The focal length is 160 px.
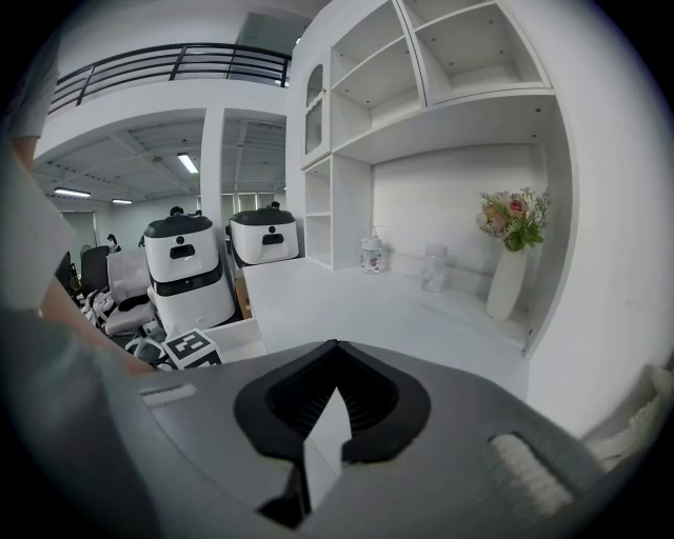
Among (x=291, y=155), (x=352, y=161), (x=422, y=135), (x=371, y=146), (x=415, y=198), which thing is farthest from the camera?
(x=291, y=155)

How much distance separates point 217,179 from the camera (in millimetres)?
1276

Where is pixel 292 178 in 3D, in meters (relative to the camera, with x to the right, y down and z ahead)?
(-0.472, -0.891, 1.489)

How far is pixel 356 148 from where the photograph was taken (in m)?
0.510

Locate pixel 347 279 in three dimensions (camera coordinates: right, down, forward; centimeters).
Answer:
(3.4, 5.6, 60.0)

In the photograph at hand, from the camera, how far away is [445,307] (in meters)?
0.378

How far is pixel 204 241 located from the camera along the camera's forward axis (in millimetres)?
881

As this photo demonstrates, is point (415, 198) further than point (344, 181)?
No

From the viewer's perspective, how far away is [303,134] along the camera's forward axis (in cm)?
68.4

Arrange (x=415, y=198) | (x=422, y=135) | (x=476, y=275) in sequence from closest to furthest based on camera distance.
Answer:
1. (x=422, y=135)
2. (x=476, y=275)
3. (x=415, y=198)

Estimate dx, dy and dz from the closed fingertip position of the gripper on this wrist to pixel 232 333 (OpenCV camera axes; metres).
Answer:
(-0.302, 0.147, 0.287)

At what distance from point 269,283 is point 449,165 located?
77.7 cm

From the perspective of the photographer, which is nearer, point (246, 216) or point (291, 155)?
point (246, 216)

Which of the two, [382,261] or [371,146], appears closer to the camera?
[371,146]

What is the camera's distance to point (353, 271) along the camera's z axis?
2.270 ft

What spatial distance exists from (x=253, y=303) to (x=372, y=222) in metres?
0.629

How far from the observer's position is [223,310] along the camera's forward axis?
3.357 ft

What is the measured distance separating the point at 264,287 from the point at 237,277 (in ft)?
1.389

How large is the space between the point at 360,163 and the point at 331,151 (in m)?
0.158

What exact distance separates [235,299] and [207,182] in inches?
47.45

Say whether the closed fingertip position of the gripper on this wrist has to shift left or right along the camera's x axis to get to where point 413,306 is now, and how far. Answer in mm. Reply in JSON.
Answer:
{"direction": "right", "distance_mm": 211}

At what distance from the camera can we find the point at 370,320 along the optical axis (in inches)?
14.16

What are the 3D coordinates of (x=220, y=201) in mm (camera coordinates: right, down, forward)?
(-1213, -653, 1362)

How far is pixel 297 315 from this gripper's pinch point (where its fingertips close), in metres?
0.304

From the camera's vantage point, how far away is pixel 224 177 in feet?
11.329

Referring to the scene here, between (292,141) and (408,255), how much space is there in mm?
1644

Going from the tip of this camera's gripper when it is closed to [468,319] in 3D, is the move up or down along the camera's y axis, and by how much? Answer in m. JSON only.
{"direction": "down", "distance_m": 0.083}
